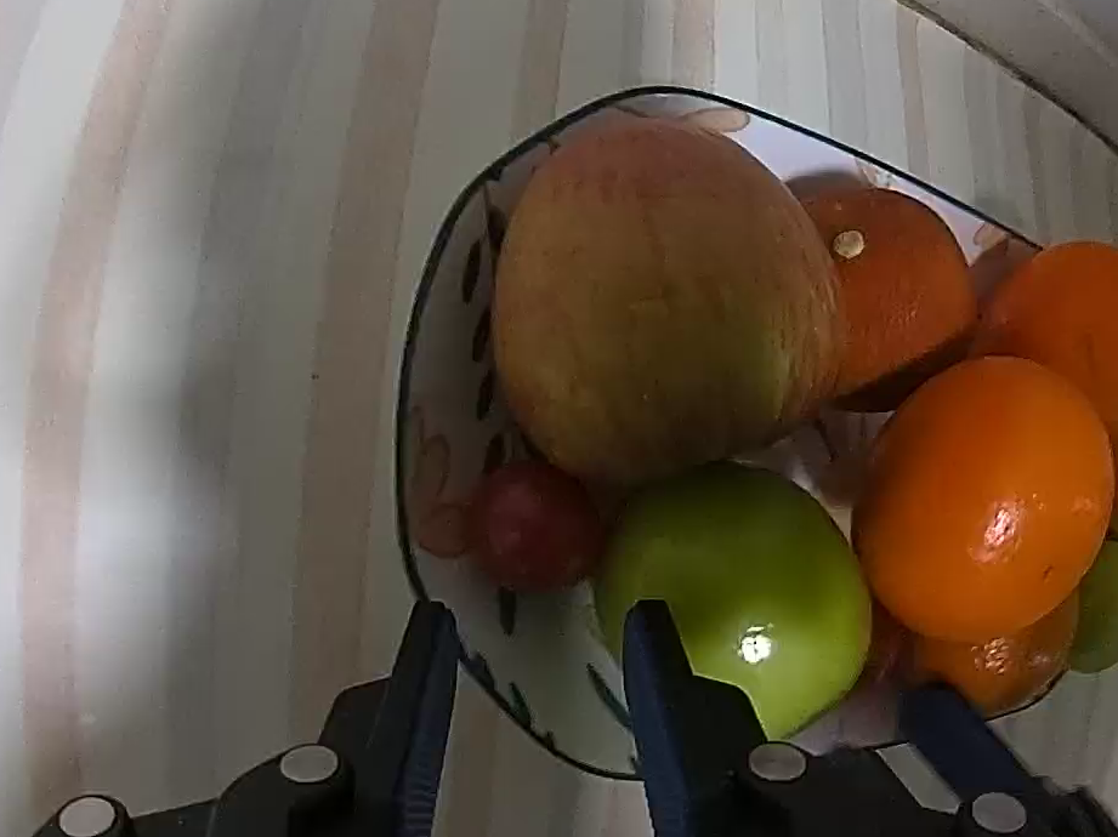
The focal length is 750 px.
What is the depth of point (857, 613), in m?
0.131
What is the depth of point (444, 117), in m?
0.165
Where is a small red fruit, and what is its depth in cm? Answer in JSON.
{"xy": [531, 514], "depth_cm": 13.6}
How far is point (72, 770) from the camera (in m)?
0.132
